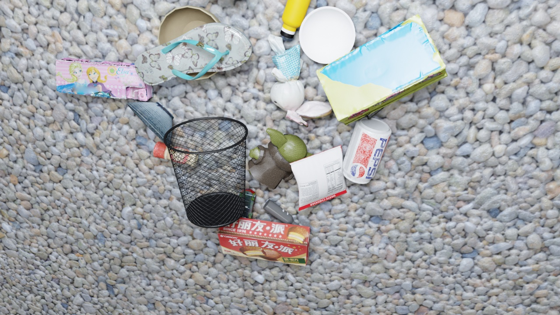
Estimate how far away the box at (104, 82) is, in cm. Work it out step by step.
Endpoints: (55, 77), (151, 86)
Real span ≈ 22.7 cm
Span in the image = sqrt((151 - 55)^2 + (86 - 77)^2) = 96 px
Focal length ≈ 400 px
Depth = focal length * real span / span in the image = 400 * 22.7 / 96 = 94.6 cm
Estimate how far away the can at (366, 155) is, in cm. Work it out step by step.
Endpoints: (377, 118), (352, 182)
Real span ≈ 15.2 cm
Span in the image = sqrt((377 - 352)^2 + (182 - 118)^2) = 69 px
Depth = focal length * real span / span in the image = 400 * 15.2 / 69 = 88.1 cm
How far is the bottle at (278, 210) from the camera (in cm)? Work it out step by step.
Endpoints: (265, 202), (298, 224)
Real span ≈ 10.3 cm
Span in the image = sqrt((298 - 265)^2 + (224 - 202)^2) = 40 px
Depth = focal length * real span / span in the image = 400 * 10.3 / 40 = 103.0 cm
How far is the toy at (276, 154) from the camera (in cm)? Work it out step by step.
Endpoints: (295, 135), (256, 180)
Real span ≈ 14.1 cm
Span in the image = sqrt((295 - 256)^2 + (180 - 135)^2) = 60 px
Depth = focal length * real span / span in the image = 400 * 14.1 / 60 = 94.0 cm
